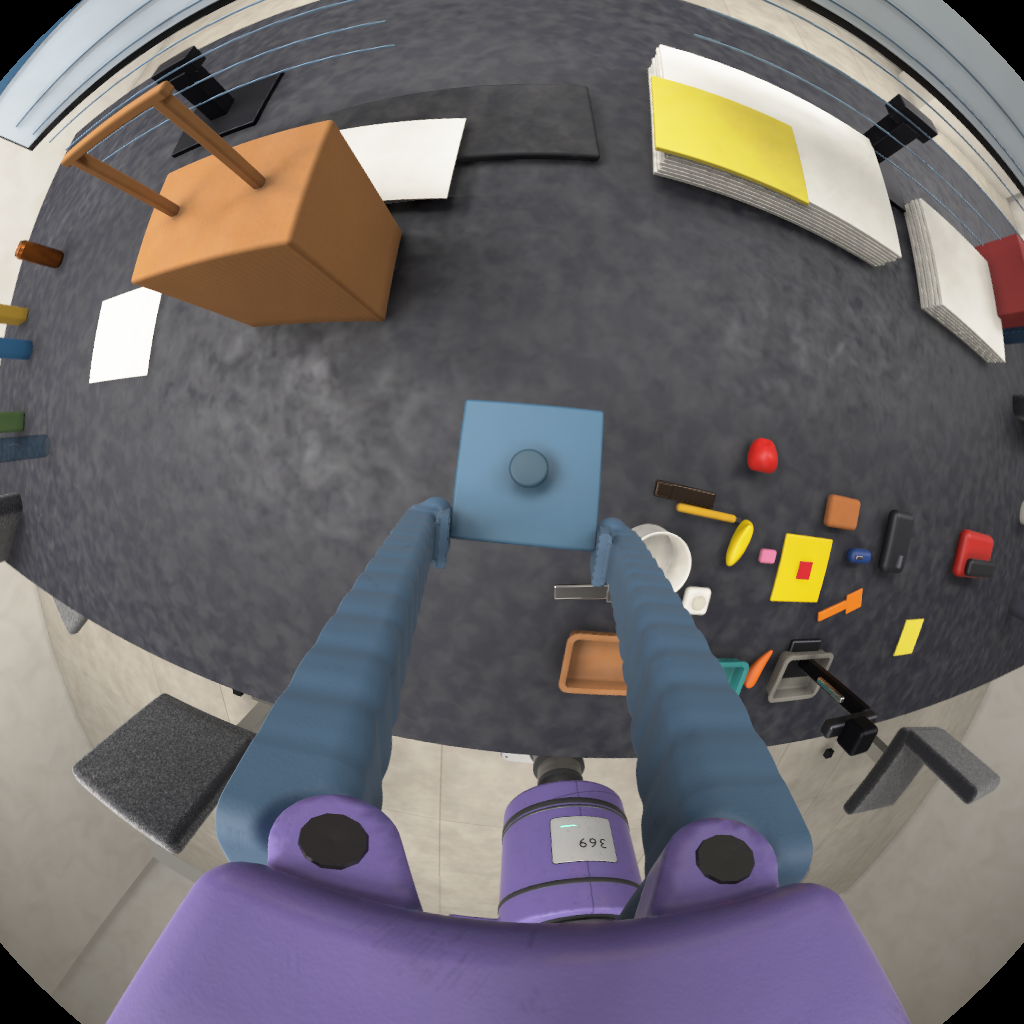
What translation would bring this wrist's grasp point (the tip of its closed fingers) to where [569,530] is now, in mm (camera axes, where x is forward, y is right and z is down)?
(-15, 34, -8)

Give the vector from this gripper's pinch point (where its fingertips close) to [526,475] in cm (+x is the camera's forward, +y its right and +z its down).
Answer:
(-2.3, 0.2, -4.6)

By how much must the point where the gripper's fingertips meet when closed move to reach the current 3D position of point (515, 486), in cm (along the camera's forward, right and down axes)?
(-1.0, -0.5, -4.0)

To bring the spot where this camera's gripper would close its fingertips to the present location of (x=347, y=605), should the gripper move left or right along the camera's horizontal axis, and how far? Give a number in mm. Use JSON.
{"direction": "left", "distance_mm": 59}

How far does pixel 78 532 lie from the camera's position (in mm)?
659

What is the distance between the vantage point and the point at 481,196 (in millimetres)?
531

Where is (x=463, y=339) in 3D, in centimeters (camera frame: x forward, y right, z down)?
(57.7, -7.4, -26.4)

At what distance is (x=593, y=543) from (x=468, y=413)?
0.443 ft

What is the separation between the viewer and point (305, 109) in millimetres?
480

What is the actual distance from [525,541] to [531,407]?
0.332ft

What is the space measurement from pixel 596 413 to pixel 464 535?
0.135 metres

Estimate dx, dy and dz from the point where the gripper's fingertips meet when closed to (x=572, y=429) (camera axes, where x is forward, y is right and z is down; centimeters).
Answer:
(-0.6, 3.8, -8.3)

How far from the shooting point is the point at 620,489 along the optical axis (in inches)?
24.01

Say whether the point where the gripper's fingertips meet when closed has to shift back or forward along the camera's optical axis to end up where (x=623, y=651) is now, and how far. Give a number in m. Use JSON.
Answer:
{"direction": "back", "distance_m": 0.143}

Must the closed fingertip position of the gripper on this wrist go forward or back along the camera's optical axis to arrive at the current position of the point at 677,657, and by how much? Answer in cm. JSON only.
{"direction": "back", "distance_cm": 19.7}

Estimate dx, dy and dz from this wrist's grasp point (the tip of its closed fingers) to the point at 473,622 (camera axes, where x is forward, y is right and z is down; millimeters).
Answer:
(350, -72, 163)

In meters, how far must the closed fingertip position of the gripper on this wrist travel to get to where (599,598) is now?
0.376

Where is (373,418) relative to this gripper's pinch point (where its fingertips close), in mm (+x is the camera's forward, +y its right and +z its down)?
(298, -226, -169)

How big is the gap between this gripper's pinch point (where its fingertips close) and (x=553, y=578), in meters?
0.350

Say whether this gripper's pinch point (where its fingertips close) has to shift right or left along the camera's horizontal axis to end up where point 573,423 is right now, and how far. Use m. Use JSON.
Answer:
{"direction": "right", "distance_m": 0.039}
